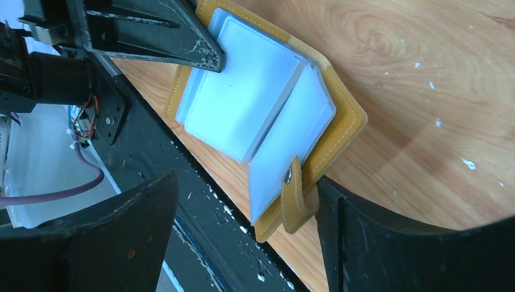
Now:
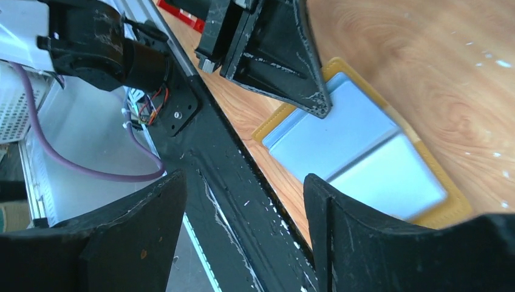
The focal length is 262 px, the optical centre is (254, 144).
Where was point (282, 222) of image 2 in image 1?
[224, 207]
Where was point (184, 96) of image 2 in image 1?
[112, 99]
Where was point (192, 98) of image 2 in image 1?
[119, 99]
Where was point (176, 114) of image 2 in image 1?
[107, 119]
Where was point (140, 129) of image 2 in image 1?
[87, 146]
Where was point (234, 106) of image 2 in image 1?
[157, 95]
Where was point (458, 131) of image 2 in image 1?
[371, 49]
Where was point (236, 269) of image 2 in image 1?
[195, 270]
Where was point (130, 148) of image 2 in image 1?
[83, 168]
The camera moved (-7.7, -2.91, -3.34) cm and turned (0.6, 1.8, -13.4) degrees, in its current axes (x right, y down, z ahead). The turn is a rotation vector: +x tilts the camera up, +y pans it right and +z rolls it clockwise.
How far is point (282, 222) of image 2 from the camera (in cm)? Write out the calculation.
Match in image 1: (224, 207)
Lens distortion: small
Without the rotation = (224, 207) rotated by (-0.6, -1.8, 13.4) degrees = (201, 201)
Parallax in x = 201 - 282 = -81 px
Pixels from centre = 201 - 254 = -53 px
Depth = (focal length * move right - pixels from centre * move ahead) / parallax = (262 * (-7.7) - (-53) * (-3.34)) / (-81) = (-2017.4 - 177.02) / (-81) = -2194.42 / (-81) = 27.1 cm
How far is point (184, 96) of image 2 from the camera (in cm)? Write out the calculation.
Match in image 1: (112, 99)
Lens distortion: small
Without the rotation = (112, 99) rotated by (-0.6, -1.8, 13.4) degrees = (116, 68)
Parallax in x = 116 - 184 = -68 px
Pixels from centre = 116 - 254 = -138 px
Depth = (focal length * move right - pixels from centre * move ahead) / parallax = (262 * (-7.7) - (-138) * (-3.34)) / (-68) = (-2017.4 - 460.92) / (-68) = -2478.32 / (-68) = 36.4 cm
